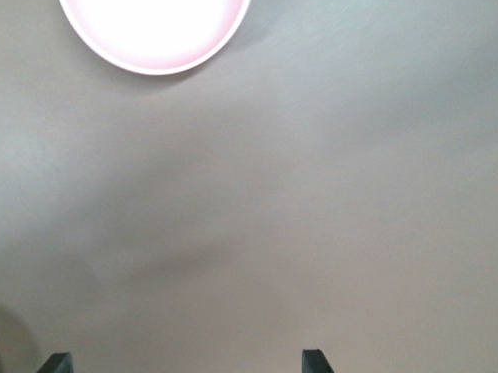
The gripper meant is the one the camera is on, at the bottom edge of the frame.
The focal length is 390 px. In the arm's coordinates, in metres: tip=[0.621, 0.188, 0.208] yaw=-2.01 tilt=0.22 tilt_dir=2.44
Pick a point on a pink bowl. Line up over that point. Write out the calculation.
Pink bowl: at (155, 18)
Spot straight below the gripper: (214, 206)
Offset right in the picture ≈ -0.045 m
Offset up in the picture ≈ 0.159 m
Picture right, in the arm's axes = (cos(yaw), sin(yaw)) = (cos(-2.01), sin(-2.01)) = (-0.425, -0.905)
Picture up, in the arm's axes = (-sin(yaw), cos(yaw)) = (0.905, -0.425)
Move = offset right × picture right + offset up × picture up = -0.045 × (-0.425, -0.905) + 0.159 × (0.905, -0.425) = (0.163, -0.027) m
Goal = tip + move = (0.621, 0.188) + (0.163, -0.027) = (0.784, 0.161) m
Length of the move = √(0.163² + (-0.027)²) = 0.165 m
Lined up before moving (within 0.02 m)? 0.165 ≥ 0.02, so no
